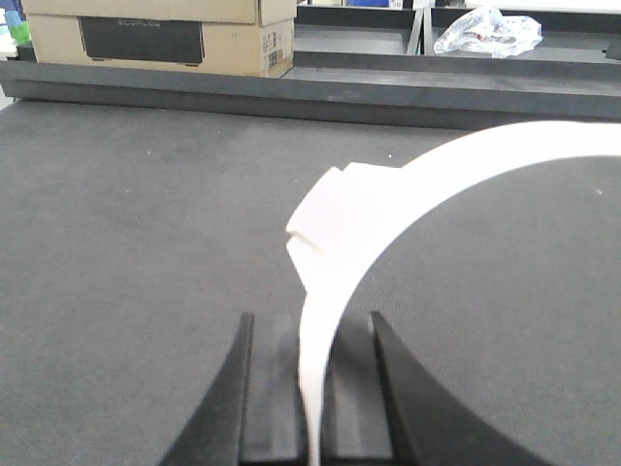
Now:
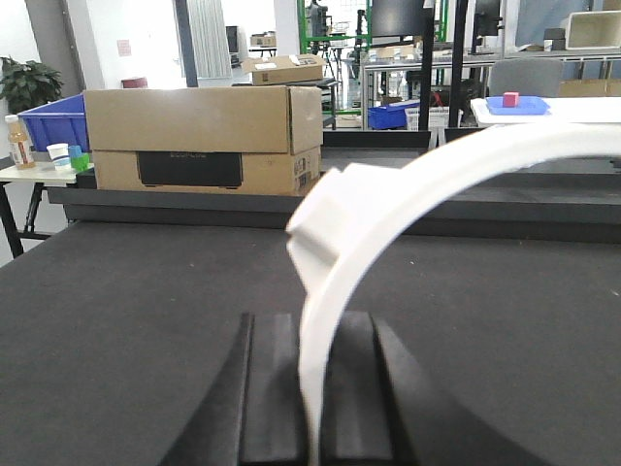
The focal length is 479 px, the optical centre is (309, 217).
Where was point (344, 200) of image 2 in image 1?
moved
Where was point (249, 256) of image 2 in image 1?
[213, 145]
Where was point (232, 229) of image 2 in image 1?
[194, 114]
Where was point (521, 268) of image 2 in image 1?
hidden
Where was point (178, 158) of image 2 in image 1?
[127, 27]
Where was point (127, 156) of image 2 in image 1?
[68, 23]
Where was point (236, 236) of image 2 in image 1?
[198, 121]
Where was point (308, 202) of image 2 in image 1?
moved
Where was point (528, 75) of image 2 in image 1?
out of view
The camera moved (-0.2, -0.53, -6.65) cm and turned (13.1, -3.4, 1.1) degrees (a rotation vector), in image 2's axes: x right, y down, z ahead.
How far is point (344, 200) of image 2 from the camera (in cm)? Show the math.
In image 1: it moved, so can't triangulate
Depth: about 9.1 cm
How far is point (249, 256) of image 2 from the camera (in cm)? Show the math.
In image 1: (213, 145)
Lens distortion: small
With the camera's turn undone = (213, 145) rotated by (-13.1, 3.4, -1.1) degrees = (243, 257)
Disparity in x = 243 - 249 = -6 px, too small to triangulate
Depth: about 91.1 cm
